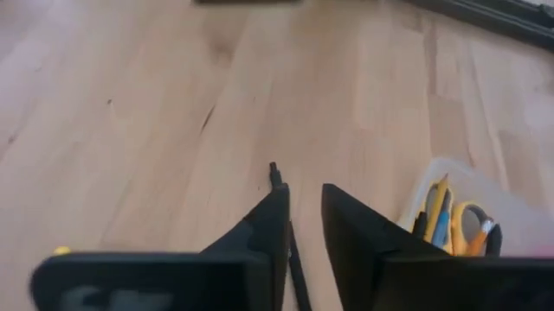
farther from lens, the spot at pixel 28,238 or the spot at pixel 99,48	the spot at pixel 99,48
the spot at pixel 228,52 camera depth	302 millimeters
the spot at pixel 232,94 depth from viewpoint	280 millimeters
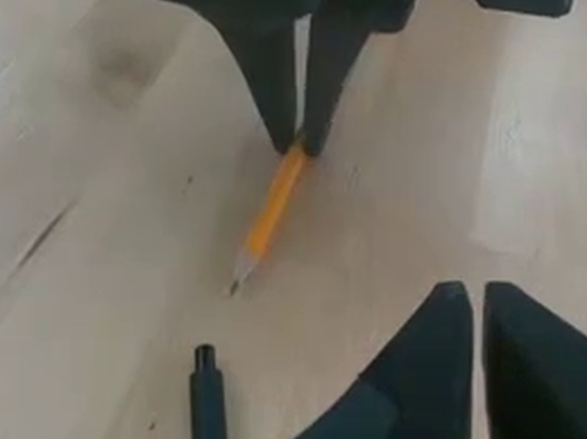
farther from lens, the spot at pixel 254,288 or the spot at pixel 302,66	the spot at pixel 302,66
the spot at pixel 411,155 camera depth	296 millimeters
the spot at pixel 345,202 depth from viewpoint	280 millimeters
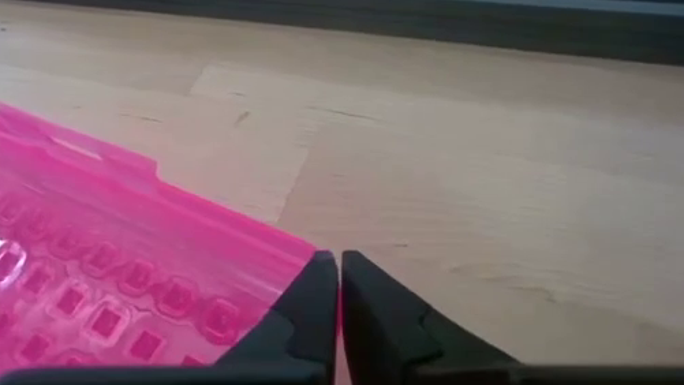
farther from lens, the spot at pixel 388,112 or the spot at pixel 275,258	the spot at pixel 388,112
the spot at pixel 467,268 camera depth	135 millimeters
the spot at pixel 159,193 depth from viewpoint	165 millimeters
